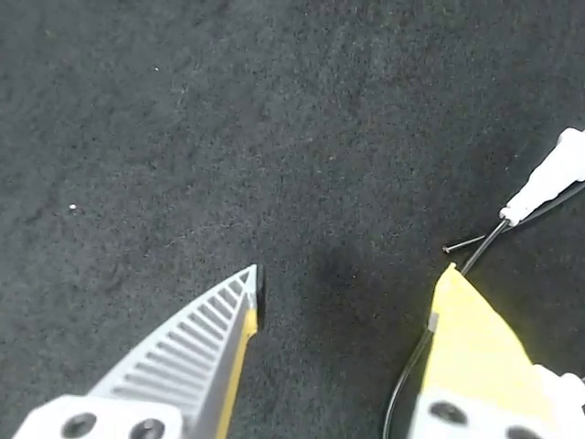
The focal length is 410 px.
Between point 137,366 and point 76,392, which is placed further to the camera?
point 76,392

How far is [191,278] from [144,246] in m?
0.02

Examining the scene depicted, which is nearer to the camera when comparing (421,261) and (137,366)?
(137,366)

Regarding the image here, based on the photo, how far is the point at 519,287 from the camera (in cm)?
16.7

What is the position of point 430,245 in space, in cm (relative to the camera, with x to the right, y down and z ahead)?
(5.9, 1.2, 16.6)

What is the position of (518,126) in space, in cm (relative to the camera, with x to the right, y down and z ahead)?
(9.6, -3.5, 16.9)

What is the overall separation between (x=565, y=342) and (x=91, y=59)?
0.22m

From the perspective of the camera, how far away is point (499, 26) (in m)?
0.17

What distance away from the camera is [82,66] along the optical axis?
16.4 cm

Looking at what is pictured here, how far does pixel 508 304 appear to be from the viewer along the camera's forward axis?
16.6 cm

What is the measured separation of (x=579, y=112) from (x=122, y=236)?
7.53 inches

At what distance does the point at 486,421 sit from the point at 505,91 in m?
0.14

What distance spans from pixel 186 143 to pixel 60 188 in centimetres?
5.1

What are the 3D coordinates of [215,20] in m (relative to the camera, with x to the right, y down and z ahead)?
(-0.027, -0.077, 0.166)

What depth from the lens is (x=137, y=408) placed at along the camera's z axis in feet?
0.24

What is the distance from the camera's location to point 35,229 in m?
0.16

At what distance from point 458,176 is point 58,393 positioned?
0.18m

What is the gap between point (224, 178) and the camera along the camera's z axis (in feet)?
0.54

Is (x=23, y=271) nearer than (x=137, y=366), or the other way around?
(x=137, y=366)

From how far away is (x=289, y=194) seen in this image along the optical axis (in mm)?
164

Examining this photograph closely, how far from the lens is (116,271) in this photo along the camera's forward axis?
0.16 meters
